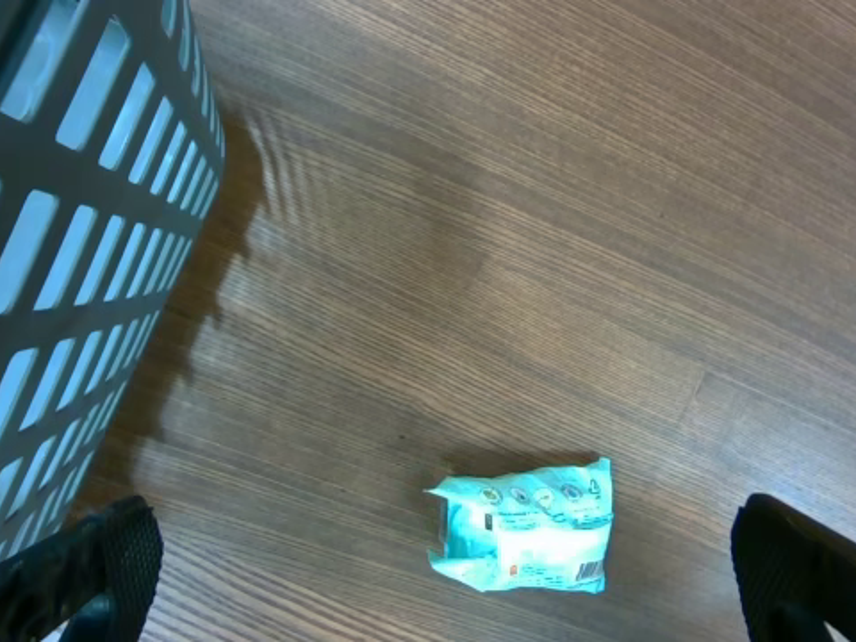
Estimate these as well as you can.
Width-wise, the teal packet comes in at 6.2 cm.
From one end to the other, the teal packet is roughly 9.8 cm.
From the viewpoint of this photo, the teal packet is 31.7 cm away.
